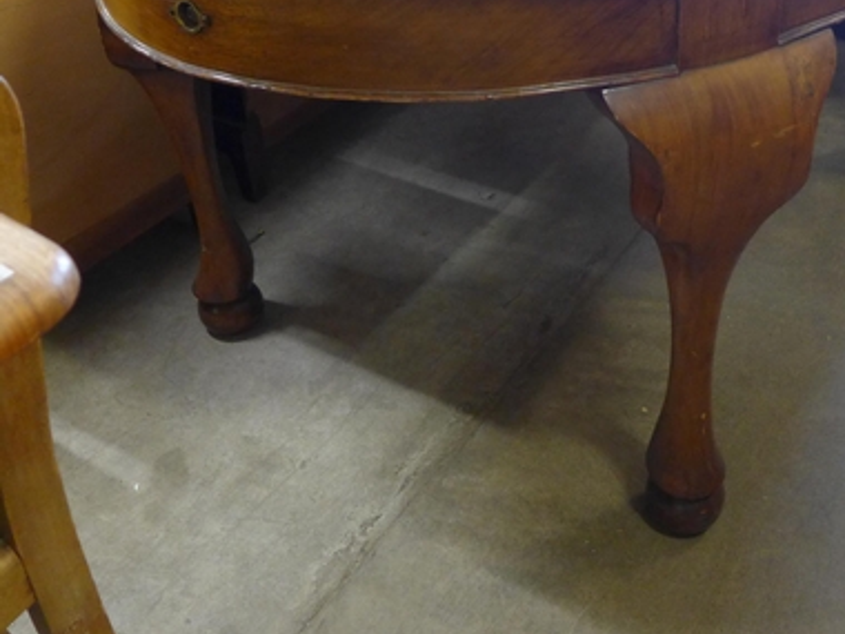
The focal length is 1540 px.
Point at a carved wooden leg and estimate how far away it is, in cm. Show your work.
Position in the image: (708, 228)
Edge pixels: (663, 530), (743, 58)
Size in the image = sqrt((743 - 663)**2 + (530 - 58)**2) = 479 px
Actual size ~ 58.8 cm
Depth = focal length * actual size / size in the image = 1540 * 58.8 / 479 = 189.0 cm
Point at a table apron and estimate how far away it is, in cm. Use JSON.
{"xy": [523, 7], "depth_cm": 175.7}
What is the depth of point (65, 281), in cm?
142.3
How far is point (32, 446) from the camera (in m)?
1.625
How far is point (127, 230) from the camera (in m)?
2.839
